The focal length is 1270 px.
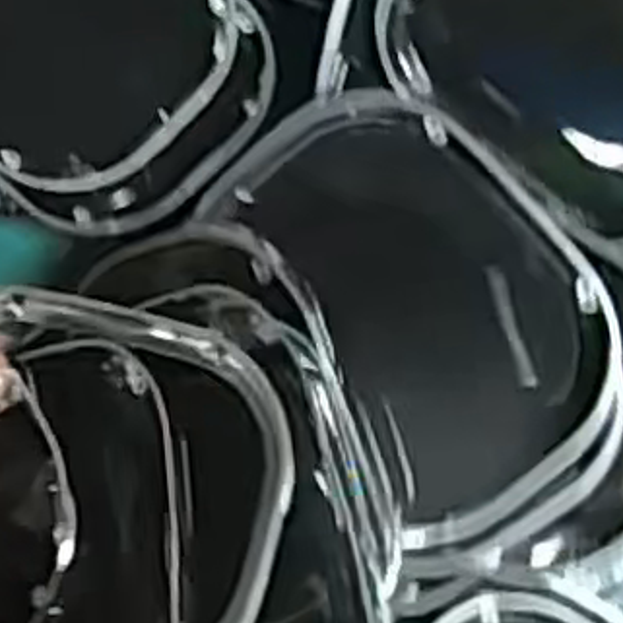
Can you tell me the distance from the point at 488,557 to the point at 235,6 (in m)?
0.216

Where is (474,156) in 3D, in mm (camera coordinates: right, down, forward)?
(55, -53, 440)

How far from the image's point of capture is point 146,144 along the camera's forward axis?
467mm

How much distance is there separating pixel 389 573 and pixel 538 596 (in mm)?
93

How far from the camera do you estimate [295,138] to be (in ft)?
1.448

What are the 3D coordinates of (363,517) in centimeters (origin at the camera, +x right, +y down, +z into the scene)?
(1.6, 6.5, 42.2)

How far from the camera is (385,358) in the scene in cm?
103.6

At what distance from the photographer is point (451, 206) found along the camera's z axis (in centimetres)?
93.5

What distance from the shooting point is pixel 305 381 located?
1.324 ft

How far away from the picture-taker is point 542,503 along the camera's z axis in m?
0.441

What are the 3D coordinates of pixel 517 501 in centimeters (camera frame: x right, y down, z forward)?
(6.6, 6.1, 43.8)

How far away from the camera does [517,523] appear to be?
17.36 inches

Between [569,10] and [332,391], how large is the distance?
0.684 feet

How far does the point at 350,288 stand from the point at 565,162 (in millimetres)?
457

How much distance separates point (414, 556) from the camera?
442mm

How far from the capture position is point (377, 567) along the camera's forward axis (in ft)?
1.413
